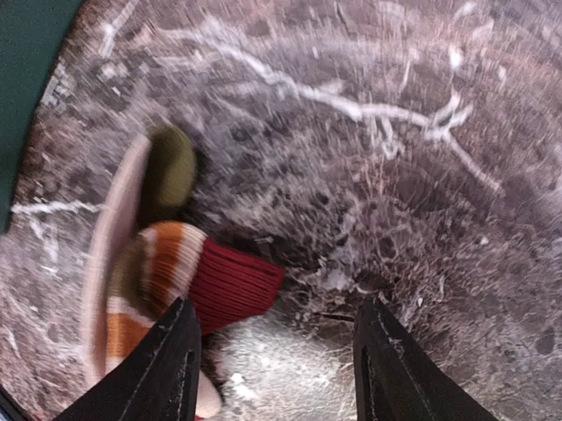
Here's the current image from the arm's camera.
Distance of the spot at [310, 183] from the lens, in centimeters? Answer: Roughly 14.3 centimeters.
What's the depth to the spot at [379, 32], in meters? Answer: That's 0.140 meters.
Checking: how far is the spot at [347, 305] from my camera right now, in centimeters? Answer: It's roughly 13.6 centimeters from the lens.
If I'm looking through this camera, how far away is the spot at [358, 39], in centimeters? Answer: I'd say 14.2 centimeters.
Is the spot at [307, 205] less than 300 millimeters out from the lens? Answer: Yep
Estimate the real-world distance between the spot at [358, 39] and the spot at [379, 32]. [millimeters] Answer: It's about 13 millimeters.
